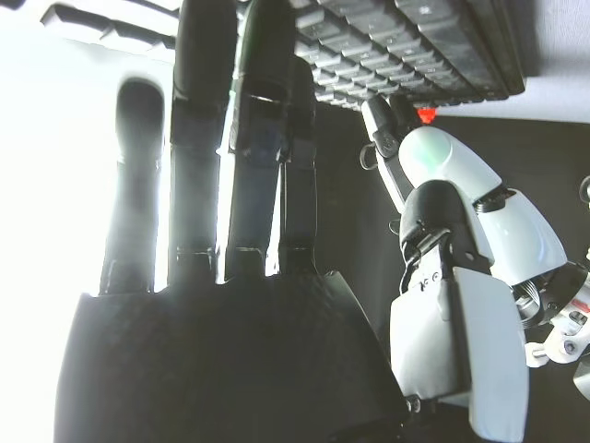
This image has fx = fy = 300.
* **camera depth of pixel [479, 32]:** 11.9 centimeters
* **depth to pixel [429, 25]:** 10.9 centimeters
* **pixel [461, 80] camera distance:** 18.2 centimeters
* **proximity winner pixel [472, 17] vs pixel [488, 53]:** pixel [472, 17]
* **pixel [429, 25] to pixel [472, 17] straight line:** 1.7 centimeters
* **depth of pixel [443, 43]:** 12.6 centimeters
